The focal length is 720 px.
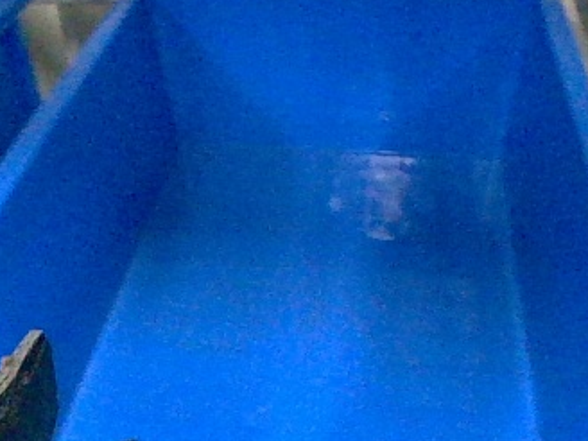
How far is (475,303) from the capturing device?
556mm

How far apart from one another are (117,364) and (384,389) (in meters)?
0.191

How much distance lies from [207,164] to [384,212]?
0.185m

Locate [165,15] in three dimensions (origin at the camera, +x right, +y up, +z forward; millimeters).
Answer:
(-119, 190, 657)

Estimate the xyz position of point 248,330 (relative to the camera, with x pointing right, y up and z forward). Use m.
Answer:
(-0.035, -0.083, 0.541)

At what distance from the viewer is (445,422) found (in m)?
0.475

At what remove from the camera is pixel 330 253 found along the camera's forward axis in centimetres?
60.5

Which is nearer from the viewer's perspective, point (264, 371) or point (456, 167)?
point (264, 371)

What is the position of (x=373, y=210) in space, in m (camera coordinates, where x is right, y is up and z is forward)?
(0.072, 0.009, 0.647)

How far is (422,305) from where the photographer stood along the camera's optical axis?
1.829 feet

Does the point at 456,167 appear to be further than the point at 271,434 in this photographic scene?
Yes

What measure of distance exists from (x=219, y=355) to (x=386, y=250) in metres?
0.174

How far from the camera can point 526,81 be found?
2.041 ft

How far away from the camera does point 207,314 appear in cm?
55.3

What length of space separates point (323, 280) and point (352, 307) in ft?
0.121

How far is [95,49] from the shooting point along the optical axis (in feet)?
1.835

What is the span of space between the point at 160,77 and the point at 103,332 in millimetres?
263

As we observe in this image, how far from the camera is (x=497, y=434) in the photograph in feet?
1.531

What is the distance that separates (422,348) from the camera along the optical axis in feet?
1.720

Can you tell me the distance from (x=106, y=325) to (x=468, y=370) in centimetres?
26.9
